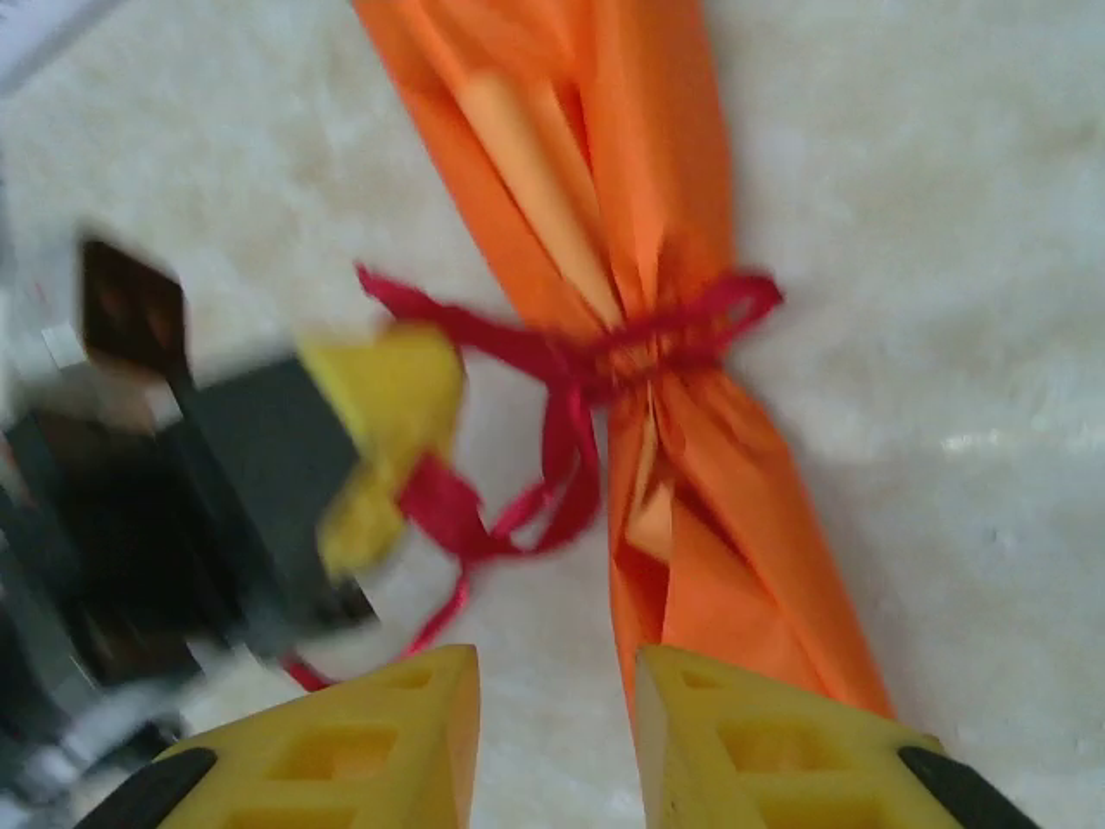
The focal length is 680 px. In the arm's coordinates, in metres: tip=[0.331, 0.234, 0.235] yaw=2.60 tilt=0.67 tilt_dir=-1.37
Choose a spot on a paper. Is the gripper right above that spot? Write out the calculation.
Paper: pixel (734, 493)
Where the gripper would land: (777, 529)
Gap right in the image ≈ -0.015 m
Gap up in the image ≈ 0.013 m
Image right, in the arm's axes = (cos(yaw), sin(yaw)) = (cos(2.60), sin(2.60)) = (-0.857, 0.516)
Image up, in the arm's axes = (-sin(yaw), cos(yaw)) = (-0.516, -0.857)
Move = gap right · image right + gap up · image up = -0.015 · (-0.857, 0.516) + 0.013 · (-0.516, -0.857) = (0.006, -0.019) m
Target = tip + move = (0.331, 0.234) + (0.006, -0.019) = (0.337, 0.215) m
Distance to move = √(0.006² + (-0.019)²) = 0.01992 m
Lined up (within 0.02 m)? 0.01992 < 0.02, so yes
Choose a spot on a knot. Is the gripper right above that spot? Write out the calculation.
Knot: pixel (643, 354)
Where the gripper would land: (777, 529)
Gap right in the image ≈ -0.053 m
Gap up in the image ≈ 0.066 m
Image right, in the arm's axes = (cos(yaw), sin(yaw)) = (cos(2.60), sin(2.60)) = (-0.857, 0.516)
Image up, in the arm's axes = (-sin(yaw), cos(yaw)) = (-0.516, -0.857)
Move = gap right · image right + gap up · image up = -0.053 · (-0.857, 0.516) + 0.066 · (-0.516, -0.857) = (0.011, -0.084) m
Target = tip + move = (0.331, 0.234) + (0.011, -0.084) = (0.342, 0.150) m
Distance to move = √(0.011² + (-0.084)²) = 0.085 m
Lined up (within 0.02 m)? 0.085 ≥ 0.02, so no
